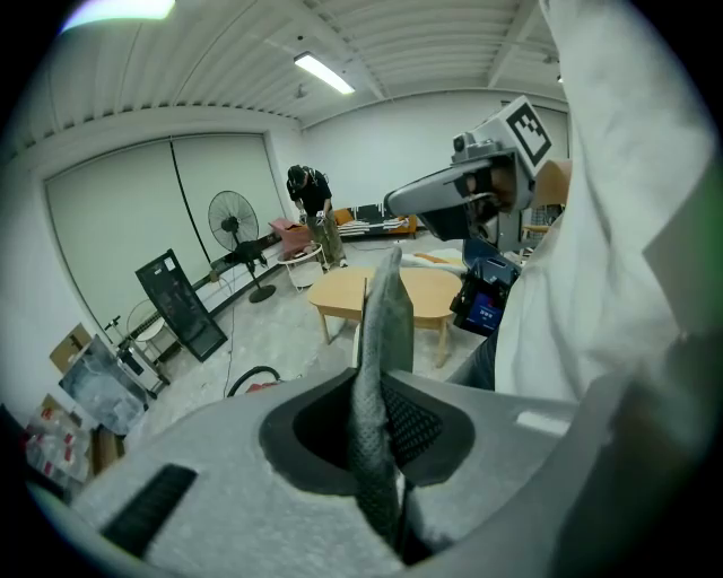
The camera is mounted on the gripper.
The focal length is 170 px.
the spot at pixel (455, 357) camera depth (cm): 102.2
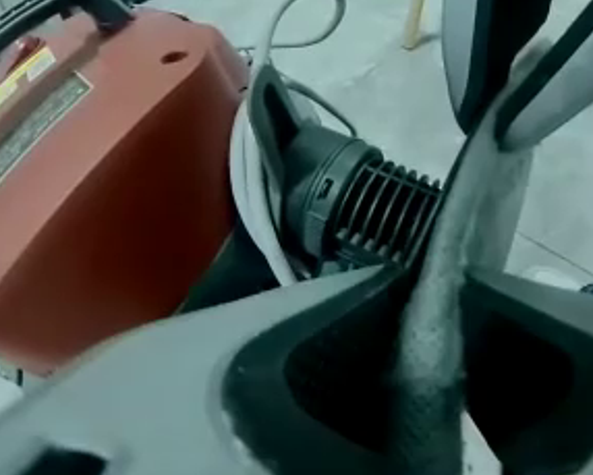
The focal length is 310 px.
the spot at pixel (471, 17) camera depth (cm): 8.3
